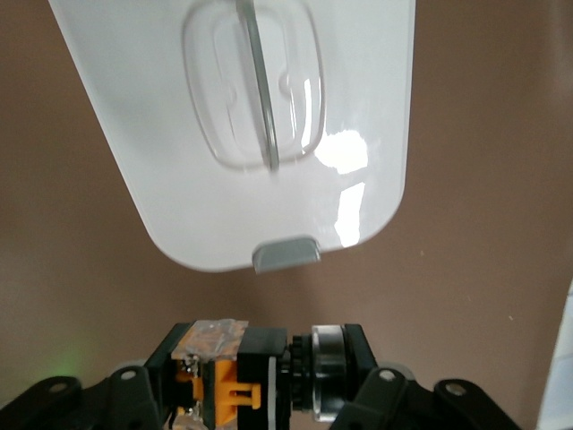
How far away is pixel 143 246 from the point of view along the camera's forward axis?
0.484 meters

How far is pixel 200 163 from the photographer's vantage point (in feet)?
0.906

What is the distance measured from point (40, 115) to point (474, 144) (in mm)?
537

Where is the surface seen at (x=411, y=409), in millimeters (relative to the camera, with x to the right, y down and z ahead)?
(37, 57, 103)

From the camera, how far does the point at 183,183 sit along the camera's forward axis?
0.925 feet

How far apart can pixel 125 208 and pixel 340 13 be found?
351 mm

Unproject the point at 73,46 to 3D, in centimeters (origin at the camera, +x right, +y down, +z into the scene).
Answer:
(-14.7, -11.7, 23.4)

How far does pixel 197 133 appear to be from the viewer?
265mm

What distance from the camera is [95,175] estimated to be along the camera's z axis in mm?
422

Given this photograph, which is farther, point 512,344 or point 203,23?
point 512,344

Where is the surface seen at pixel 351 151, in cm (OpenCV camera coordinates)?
(5.1, -5.6, 28.8)

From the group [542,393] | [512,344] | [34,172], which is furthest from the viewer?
[542,393]

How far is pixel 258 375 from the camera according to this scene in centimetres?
11.7

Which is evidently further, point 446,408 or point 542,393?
point 542,393

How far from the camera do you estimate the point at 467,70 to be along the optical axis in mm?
417

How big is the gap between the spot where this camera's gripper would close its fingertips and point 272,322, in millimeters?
453

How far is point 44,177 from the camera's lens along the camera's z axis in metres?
0.416

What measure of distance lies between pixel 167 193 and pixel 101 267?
0.282 meters

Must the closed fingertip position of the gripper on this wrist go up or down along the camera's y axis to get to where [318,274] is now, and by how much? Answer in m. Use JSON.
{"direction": "down", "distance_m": 0.027}

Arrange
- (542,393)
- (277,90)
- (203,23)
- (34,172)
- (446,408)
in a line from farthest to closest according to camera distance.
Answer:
(542,393) → (34,172) → (277,90) → (203,23) → (446,408)

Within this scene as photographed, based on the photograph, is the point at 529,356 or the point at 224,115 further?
the point at 529,356

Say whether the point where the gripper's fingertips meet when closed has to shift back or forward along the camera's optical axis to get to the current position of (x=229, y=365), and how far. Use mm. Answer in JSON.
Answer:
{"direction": "back", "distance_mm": 46}

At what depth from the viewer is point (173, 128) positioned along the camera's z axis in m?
0.261

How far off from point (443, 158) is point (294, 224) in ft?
0.911

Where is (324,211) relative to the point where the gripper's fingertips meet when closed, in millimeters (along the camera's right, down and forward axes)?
(42, -69, 150)

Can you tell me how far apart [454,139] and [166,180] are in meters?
0.377

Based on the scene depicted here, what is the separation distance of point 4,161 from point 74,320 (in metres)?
0.263
